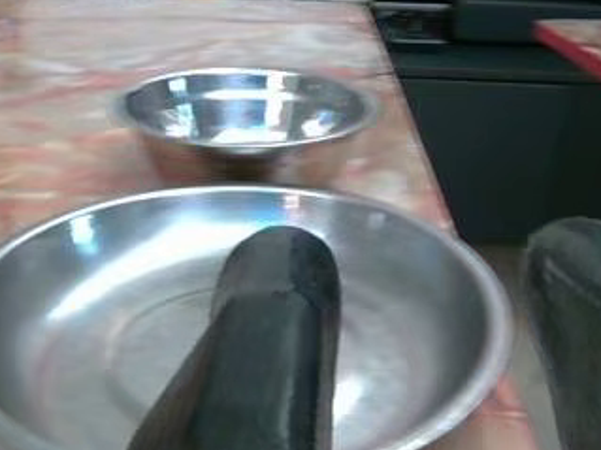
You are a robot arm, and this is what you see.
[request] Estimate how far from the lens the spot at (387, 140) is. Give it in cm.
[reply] The spot at (387, 140) sits about 50.4 cm away.
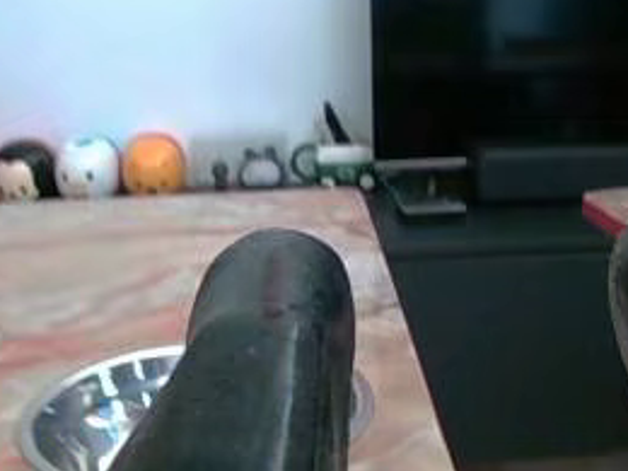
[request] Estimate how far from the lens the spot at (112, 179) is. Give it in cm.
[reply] The spot at (112, 179) sits about 158.0 cm away.
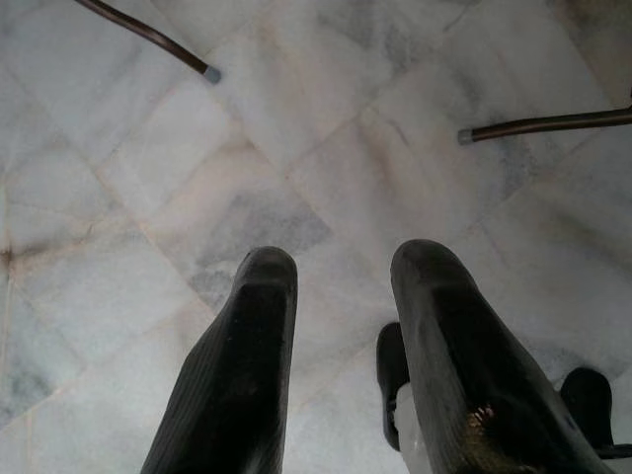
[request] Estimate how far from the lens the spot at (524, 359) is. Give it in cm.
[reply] The spot at (524, 359) sits about 6.8 cm away.
